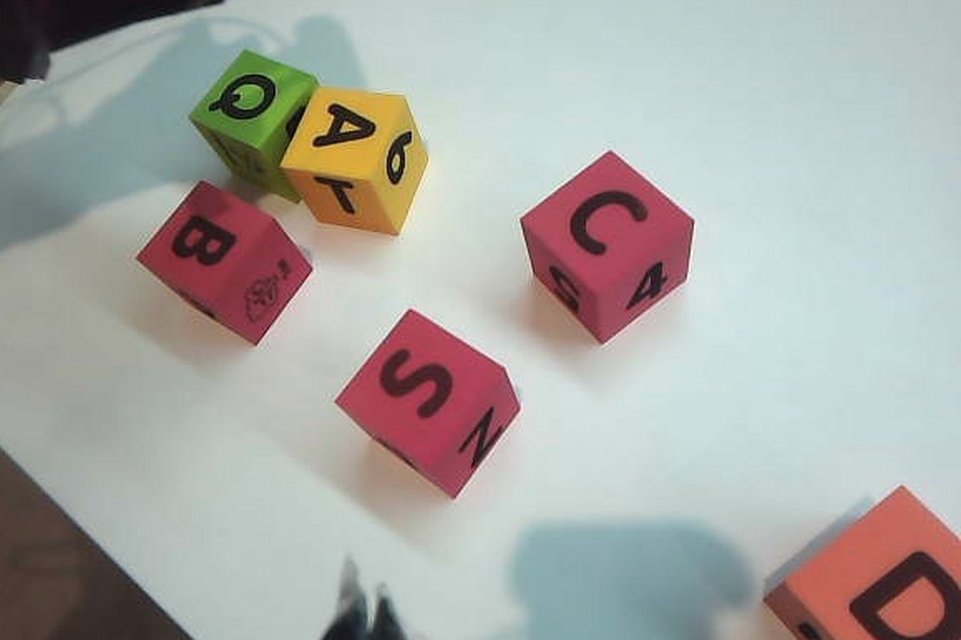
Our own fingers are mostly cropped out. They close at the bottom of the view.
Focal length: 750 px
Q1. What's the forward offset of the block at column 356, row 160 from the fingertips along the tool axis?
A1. 283 mm.

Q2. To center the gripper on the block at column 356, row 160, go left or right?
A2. Left.

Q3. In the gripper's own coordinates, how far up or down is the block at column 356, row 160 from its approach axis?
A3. Down: 40 mm.

